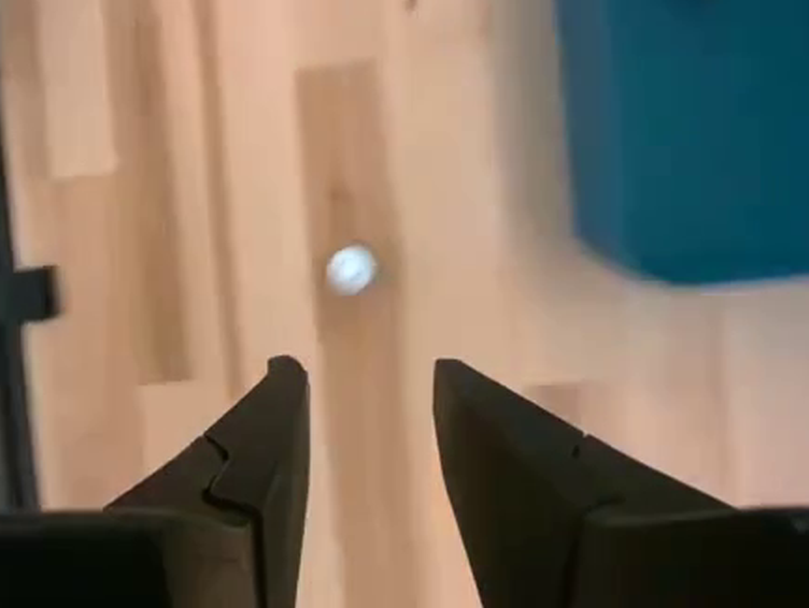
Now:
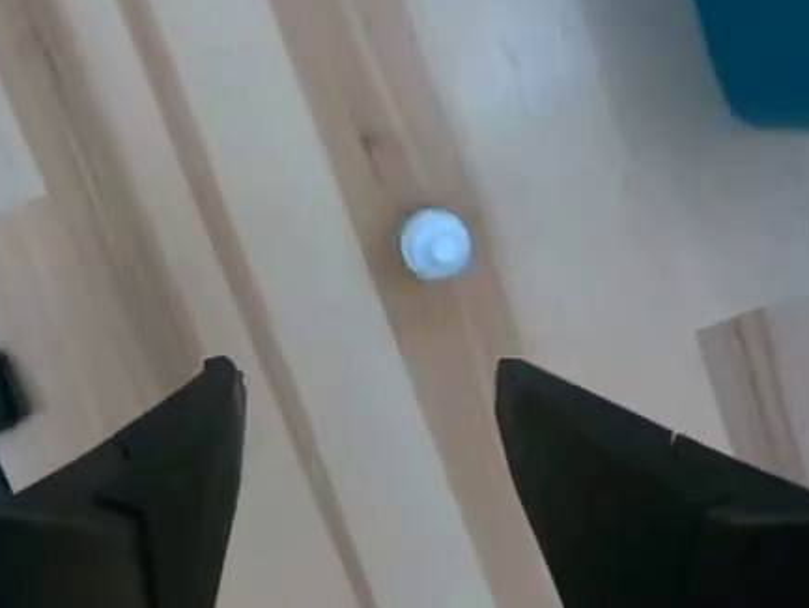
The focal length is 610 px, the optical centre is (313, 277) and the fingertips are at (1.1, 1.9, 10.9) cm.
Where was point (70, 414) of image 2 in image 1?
[84, 323]
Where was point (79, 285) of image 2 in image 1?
[118, 237]
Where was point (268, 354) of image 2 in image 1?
[229, 315]
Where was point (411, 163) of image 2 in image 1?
[357, 216]
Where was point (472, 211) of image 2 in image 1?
[391, 258]
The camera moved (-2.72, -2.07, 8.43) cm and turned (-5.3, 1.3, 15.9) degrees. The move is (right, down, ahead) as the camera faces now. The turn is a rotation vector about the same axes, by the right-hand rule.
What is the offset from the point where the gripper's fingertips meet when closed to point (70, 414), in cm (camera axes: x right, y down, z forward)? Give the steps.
Same point in image 1: (84, 323)
Lens distortion: small
Without the rotation = (84, 323) rotated by (5.3, -1.3, -15.9) degrees = (84, 330)
Disparity in y = 330 - 414 = -84 px
Pixels from centre = 330 - 277 = 53 px
Depth = (focal length · move down - pixels from centre · move ahead) / disparity = (610 · (-2.07) - 53 · 8.43) / (-84) = (-1262.7 - 446.79) / (-84) = -1709.49 / (-84) = 20.4 cm
Right of the camera = (x - centre x) · depth / focal length = (70 - 313) · 20.4 / 610 = -8.1 cm
Down from the camera = (y - centre y) · depth / focal length = (414 - 277) · 20.4 / 610 = 4.6 cm
Offset = (right, down, depth) - fingertips = (-8.1, 4.6, 20.4) - (1.1, 1.9, 10.9) = (-9.2, 2.7, 9.5) cm
Between the fingers? no
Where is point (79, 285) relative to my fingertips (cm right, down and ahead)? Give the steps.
Same point in image 1: (118, 237)
Lens distortion: small
Without the rotation = (118, 237) rotated by (5.3, -1.3, -15.9) degrees = (90, 238)
Disparity in y = 238 - 285 = -47 px
Pixels from centre = 238 - 277 = -39 px
Depth = (focal length · move down - pixels from centre · move ahead) / disparity = (610 · (-2.07) - (-39) · 8.43) / (-47) = (-1262.7 - (-328.77)) / (-47) = -933.93 / (-47) = 19.9 cm
Right of the camera = (x - centre x) · depth / focal length = (79 - 313) · 19.9 / 610 = -7.6 cm
Down from the camera = (y - centre y) · depth / focal length = (285 - 277) · 19.9 / 610 = 0.3 cm
Offset = (right, down, depth) - fingertips = (-7.6, 0.3, 19.9) - (1.1, 1.9, 10.9) = (-8.7, -1.6, 9.0) cm
Between the fingers? no
